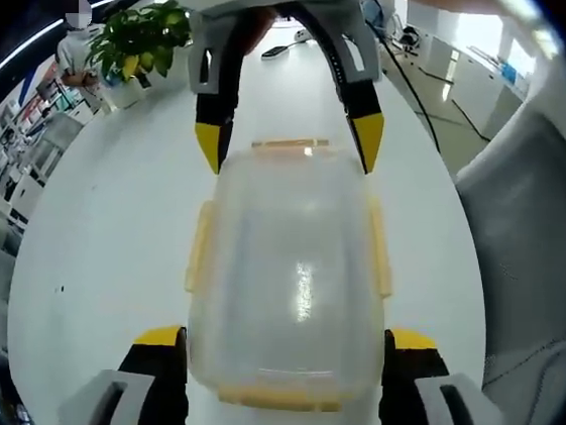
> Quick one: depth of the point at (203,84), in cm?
11.7 cm, roughly.
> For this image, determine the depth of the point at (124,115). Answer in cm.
It's about 48.5 cm away.
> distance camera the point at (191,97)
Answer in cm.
41.9 cm.
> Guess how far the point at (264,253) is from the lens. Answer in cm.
15.0 cm.
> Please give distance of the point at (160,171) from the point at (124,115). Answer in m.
That's roughly 0.451 m.
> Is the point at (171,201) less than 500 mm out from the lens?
yes
